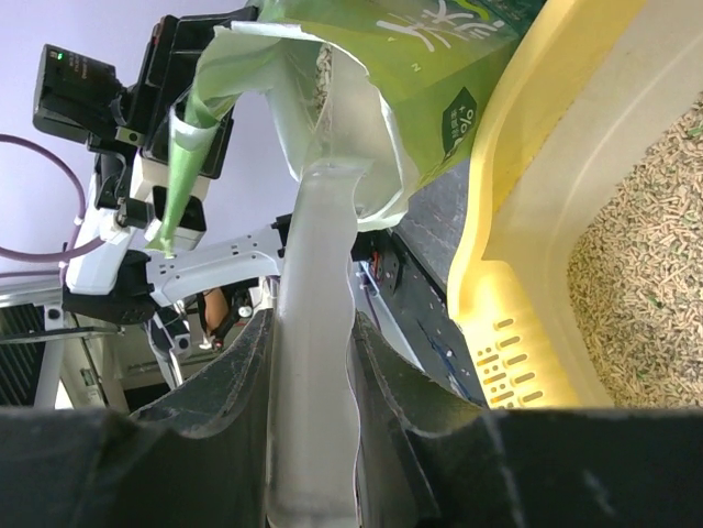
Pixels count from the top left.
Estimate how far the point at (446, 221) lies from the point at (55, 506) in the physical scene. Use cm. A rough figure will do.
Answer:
Straight line: 53 cm.
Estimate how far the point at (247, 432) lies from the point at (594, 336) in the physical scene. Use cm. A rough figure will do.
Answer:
Straight line: 32 cm.
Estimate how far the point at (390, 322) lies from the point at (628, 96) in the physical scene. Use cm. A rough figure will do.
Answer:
Straight line: 51 cm.
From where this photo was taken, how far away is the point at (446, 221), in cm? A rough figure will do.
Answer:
Around 54 cm.
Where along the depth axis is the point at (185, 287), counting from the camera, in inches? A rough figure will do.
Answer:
It's about 26 in away.
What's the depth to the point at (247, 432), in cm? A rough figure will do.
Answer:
Around 8 cm.
